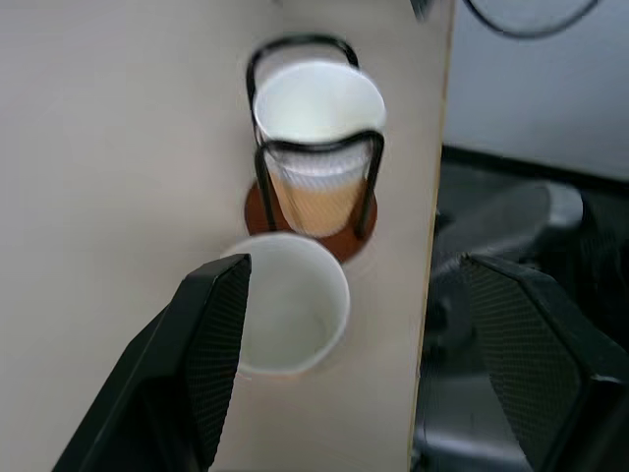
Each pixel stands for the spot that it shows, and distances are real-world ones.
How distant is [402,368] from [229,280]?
7.91 inches

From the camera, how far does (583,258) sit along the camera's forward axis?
37.9 cm

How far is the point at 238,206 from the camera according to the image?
31.4 centimetres

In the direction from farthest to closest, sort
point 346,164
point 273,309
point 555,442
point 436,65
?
point 436,65, point 273,309, point 346,164, point 555,442

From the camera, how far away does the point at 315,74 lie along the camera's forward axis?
223 millimetres

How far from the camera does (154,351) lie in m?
0.064

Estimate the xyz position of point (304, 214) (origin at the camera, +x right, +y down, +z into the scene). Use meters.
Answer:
(-0.007, -0.015, 0.258)

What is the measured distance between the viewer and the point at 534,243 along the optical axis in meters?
0.434

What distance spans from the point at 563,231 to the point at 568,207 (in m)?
0.029

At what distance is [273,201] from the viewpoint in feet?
1.000

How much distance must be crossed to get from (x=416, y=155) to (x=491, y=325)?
0.879 ft

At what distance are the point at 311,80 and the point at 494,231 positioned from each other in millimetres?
351

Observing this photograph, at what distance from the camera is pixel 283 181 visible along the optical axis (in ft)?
0.760

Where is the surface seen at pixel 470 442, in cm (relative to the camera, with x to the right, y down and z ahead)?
(15.0, 19.8, 37.0)

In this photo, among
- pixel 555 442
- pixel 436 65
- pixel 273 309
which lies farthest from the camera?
pixel 436 65

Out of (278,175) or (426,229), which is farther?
(426,229)

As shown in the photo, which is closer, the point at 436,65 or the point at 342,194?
the point at 342,194

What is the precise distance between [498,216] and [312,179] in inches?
13.83

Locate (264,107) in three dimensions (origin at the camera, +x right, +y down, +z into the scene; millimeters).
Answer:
(-27, -71, 211)

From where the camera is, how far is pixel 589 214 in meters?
0.424

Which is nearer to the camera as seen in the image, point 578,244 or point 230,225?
point 230,225

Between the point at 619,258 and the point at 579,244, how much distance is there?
0.060m

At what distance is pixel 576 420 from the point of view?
0.062 m
